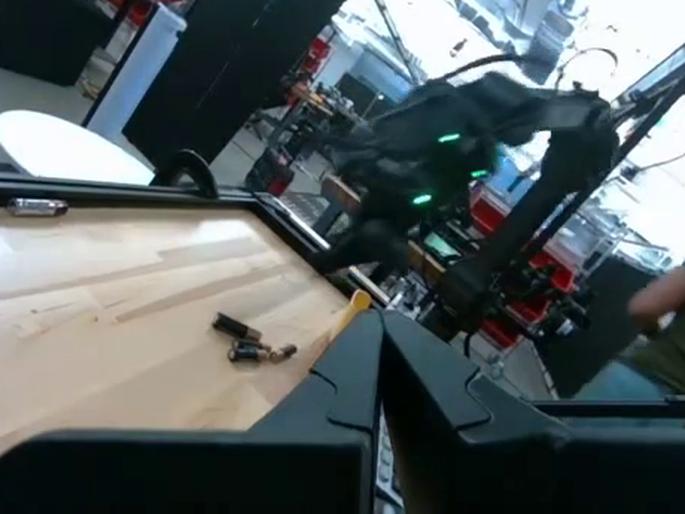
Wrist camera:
Input: how far sideways is the battery at 27,207 from the tool tip
Output: 27.2 cm to the left.
